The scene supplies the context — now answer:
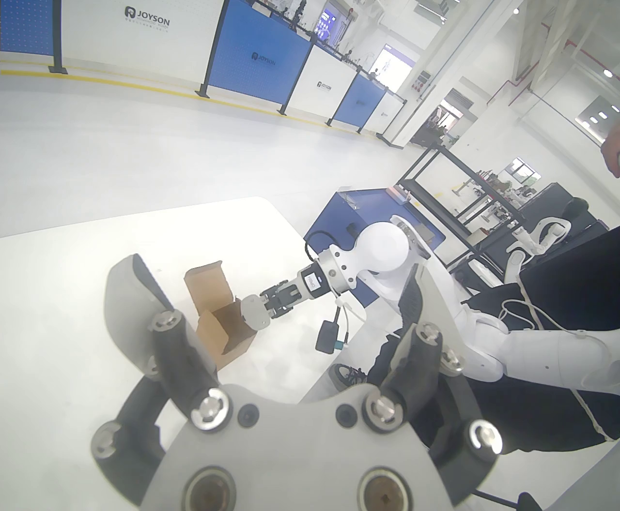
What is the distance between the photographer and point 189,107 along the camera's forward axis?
8.437 feet

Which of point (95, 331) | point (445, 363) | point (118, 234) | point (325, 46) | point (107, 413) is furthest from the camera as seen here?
point (325, 46)

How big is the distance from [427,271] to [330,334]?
308mm

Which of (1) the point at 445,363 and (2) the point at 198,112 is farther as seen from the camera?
(2) the point at 198,112

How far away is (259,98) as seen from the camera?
339.8 cm

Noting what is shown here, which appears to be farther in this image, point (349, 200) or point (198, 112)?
point (198, 112)

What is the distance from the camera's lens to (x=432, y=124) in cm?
580.2

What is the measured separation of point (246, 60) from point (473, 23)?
4.50 metres

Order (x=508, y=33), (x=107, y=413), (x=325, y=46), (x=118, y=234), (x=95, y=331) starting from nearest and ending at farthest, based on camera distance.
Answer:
1. (x=107, y=413)
2. (x=95, y=331)
3. (x=118, y=234)
4. (x=325, y=46)
5. (x=508, y=33)

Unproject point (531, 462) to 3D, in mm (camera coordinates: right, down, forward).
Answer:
(1848, 1662, 1597)

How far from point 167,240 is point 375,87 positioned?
5563 millimetres

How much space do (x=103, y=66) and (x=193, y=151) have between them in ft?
4.53

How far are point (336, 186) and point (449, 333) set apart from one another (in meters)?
3.12

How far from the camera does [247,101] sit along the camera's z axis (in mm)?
3346

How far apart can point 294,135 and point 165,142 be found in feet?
6.78

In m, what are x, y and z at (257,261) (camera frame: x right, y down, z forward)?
(-0.127, 0.017, 0.685)

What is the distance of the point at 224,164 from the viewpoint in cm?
218.1

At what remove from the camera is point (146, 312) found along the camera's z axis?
0.07 meters

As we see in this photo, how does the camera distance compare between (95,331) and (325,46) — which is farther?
(325,46)

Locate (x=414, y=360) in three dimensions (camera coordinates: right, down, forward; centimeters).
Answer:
(3.8, 3.5, 7.5)

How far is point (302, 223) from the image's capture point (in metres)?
2.15

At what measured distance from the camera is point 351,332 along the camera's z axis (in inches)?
26.76

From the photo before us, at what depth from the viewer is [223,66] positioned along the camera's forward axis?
273.9 centimetres
